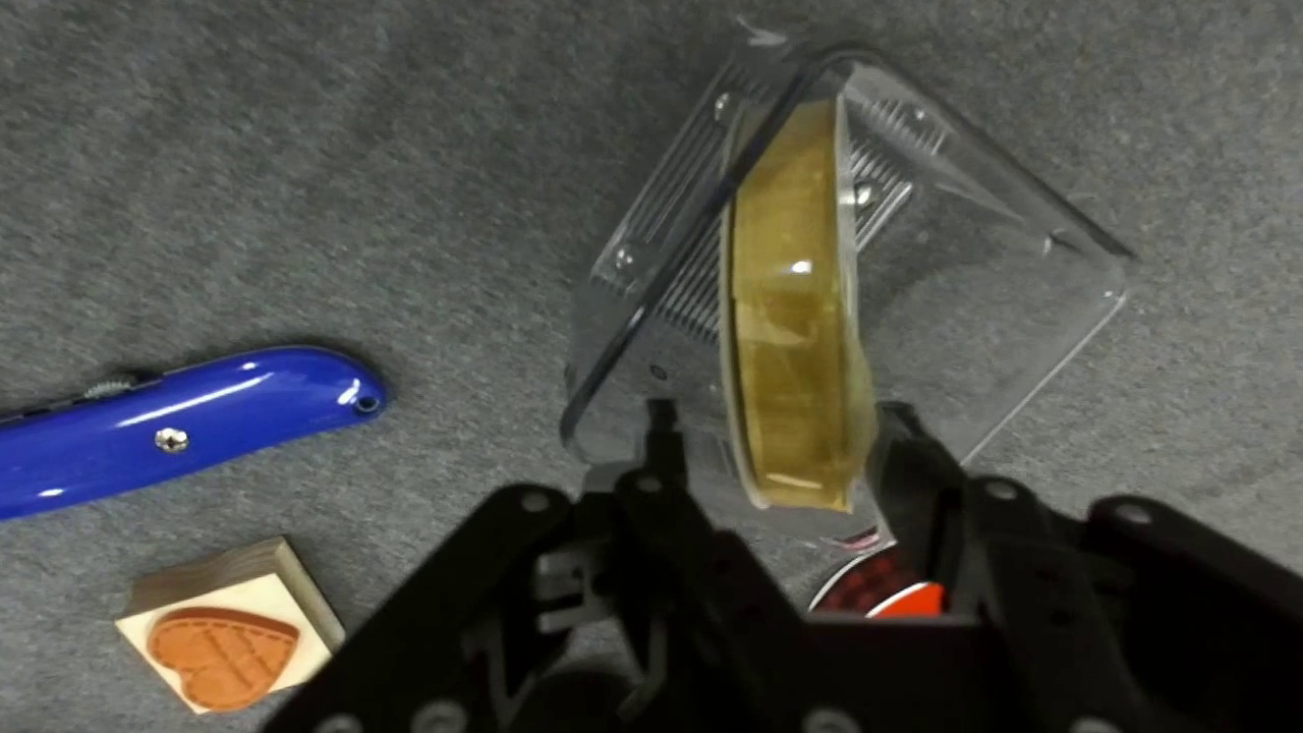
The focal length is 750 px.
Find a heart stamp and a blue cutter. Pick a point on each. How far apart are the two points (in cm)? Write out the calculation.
Heart stamp: at (223, 652), depth ≈ 25.0 cm
Blue cutter: at (204, 428), depth ≈ 21.9 cm
Difference in the image plane ≈ 7.9 cm
Depth difference = 25.0 - 21.9 = 3.1 cm
Distance = √(difference in the image plane² + depth difference²) = √(7.9² + 3.1²) = 8.5 cm
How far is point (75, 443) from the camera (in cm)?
21.3
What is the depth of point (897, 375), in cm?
28.2
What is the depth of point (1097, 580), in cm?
11.1
